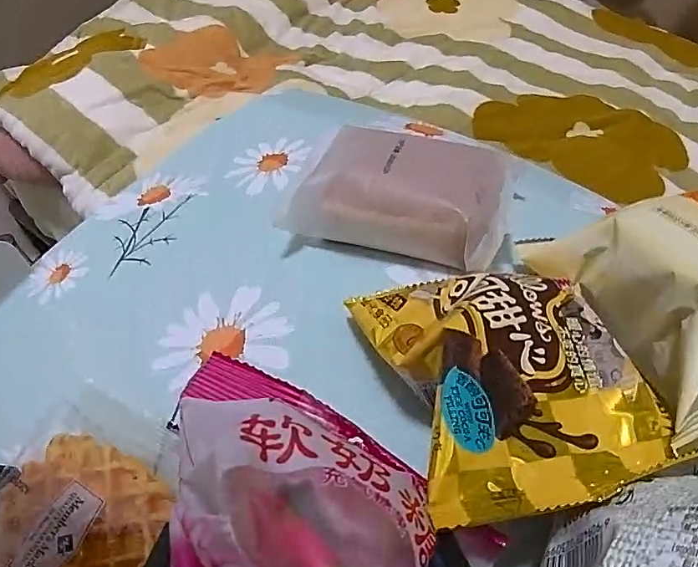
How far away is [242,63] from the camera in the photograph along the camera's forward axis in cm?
81.4

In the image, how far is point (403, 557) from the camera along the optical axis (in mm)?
88

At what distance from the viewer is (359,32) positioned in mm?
882

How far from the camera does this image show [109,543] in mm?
135

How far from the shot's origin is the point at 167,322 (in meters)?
0.23

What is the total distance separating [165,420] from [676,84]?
0.95 metres

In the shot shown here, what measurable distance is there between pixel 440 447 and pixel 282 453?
0.05 metres

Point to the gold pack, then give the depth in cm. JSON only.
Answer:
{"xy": [519, 412], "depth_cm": 13.2}

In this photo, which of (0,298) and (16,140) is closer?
(0,298)

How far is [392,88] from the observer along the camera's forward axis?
713mm

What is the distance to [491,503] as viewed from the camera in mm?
117

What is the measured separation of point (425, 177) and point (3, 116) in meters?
0.83

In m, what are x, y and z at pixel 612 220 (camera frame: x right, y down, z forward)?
(0.100, -0.029, 0.179)

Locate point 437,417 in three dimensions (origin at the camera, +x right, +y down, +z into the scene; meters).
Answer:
(0.024, 0.035, 0.134)

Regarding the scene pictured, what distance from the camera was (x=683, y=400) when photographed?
12.4 centimetres

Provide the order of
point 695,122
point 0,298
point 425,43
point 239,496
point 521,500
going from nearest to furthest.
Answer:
point 239,496, point 521,500, point 0,298, point 695,122, point 425,43

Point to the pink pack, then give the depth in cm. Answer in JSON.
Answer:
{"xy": [303, 548], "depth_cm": 8.1}

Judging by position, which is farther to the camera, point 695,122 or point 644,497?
point 695,122

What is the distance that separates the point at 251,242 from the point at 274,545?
7.45 inches
